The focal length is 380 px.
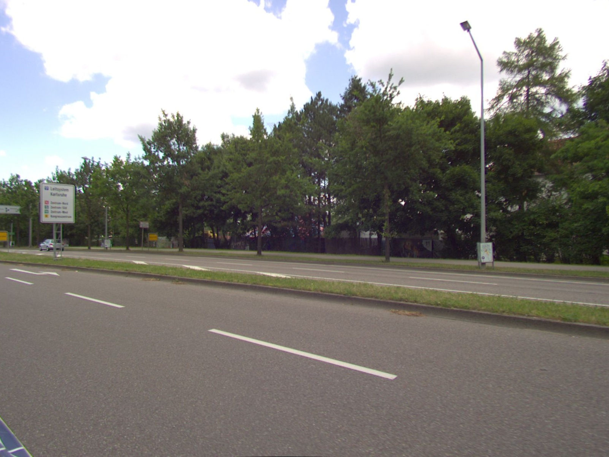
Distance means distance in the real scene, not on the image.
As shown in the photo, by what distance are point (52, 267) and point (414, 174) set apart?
19.0 m

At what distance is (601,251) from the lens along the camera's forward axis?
21.7 metres

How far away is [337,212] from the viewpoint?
31980 millimetres

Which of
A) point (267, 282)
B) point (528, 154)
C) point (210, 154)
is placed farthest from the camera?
point (210, 154)

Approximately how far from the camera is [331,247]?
38.0 meters

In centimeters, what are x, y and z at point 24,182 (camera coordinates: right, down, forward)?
(-4290, -686, 5618)

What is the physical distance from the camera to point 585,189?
67.6 ft

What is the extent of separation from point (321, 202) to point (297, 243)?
19.9 ft

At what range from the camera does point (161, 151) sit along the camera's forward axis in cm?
3444

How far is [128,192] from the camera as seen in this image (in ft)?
122

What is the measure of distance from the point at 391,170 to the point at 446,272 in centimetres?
602

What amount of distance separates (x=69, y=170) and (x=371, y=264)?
158ft

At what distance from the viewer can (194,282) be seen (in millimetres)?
10813

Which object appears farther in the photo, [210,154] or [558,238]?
[210,154]

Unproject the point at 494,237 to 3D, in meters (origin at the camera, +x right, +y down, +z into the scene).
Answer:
(13.47, 0.59, 27.65)

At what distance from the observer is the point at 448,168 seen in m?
25.0

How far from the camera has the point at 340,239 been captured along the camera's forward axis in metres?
37.3

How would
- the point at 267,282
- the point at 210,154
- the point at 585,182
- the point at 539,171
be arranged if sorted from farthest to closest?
the point at 210,154, the point at 539,171, the point at 585,182, the point at 267,282

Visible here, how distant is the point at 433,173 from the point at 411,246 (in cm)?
1035

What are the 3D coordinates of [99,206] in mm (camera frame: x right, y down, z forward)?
(-24479, -2589, 44102)

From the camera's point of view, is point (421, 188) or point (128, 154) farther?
point (128, 154)

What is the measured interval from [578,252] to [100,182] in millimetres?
38869

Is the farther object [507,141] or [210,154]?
[210,154]
